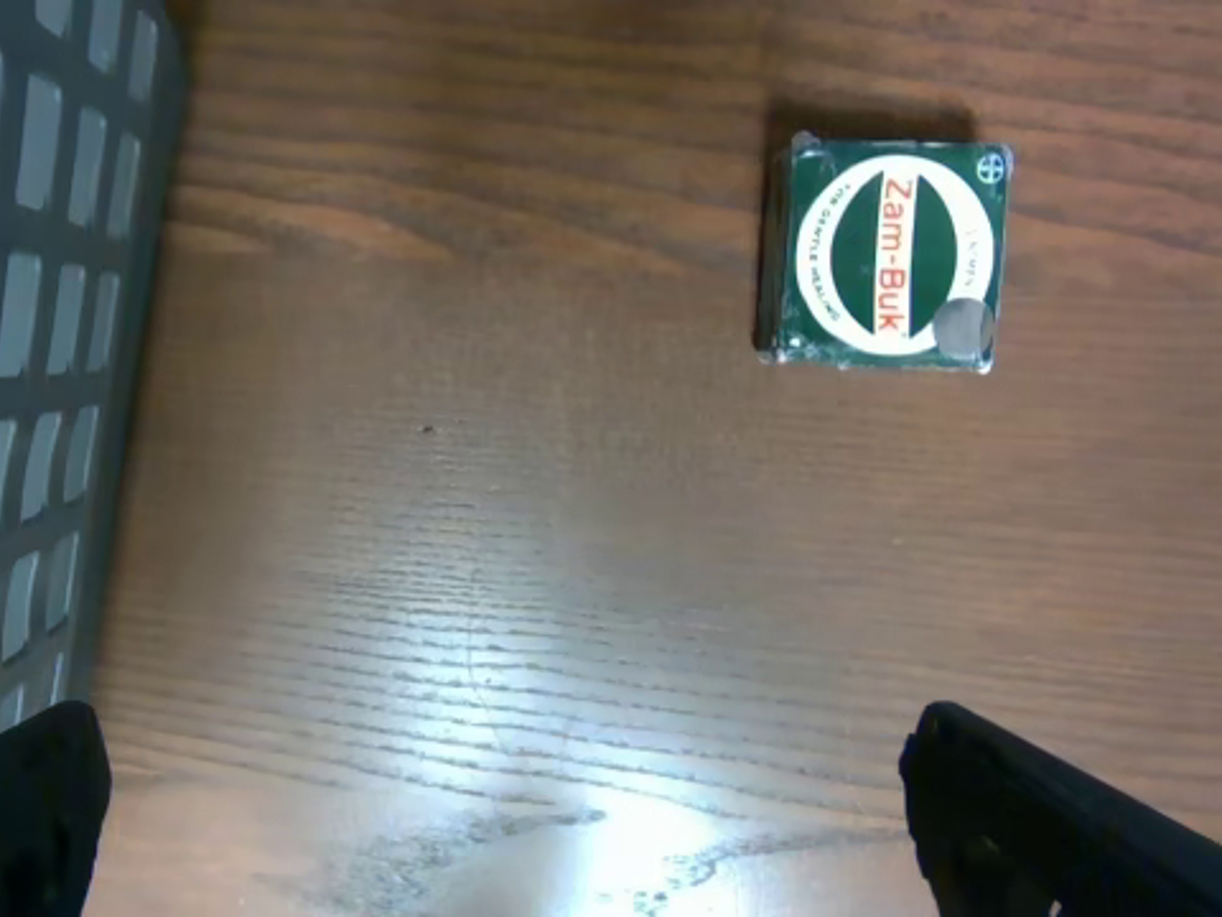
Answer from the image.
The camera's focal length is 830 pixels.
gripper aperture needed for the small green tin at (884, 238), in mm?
roughly 65 mm
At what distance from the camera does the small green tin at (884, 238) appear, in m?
roughly 0.233 m
